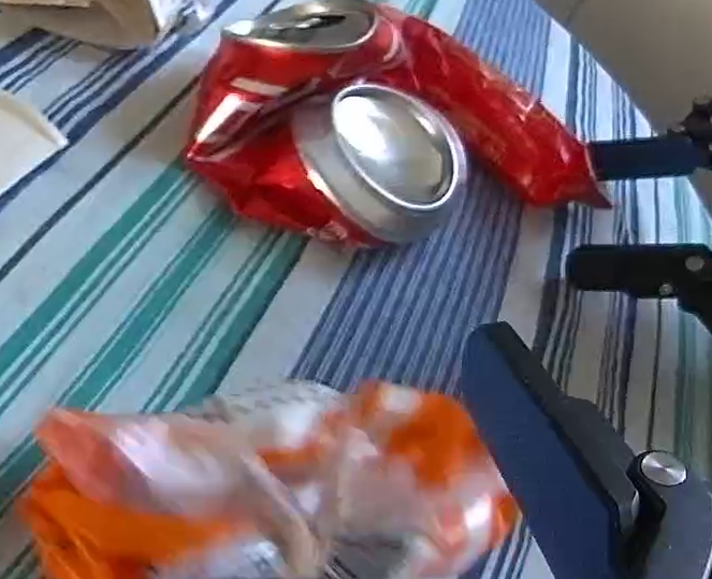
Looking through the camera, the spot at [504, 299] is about 21 centimetres away.
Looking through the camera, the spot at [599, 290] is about 23 centimetres away.
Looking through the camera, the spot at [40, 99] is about 18 centimetres away.
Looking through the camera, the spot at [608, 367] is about 22 centimetres away.
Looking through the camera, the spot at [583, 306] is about 23 centimetres away.
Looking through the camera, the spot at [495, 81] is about 23 centimetres away.
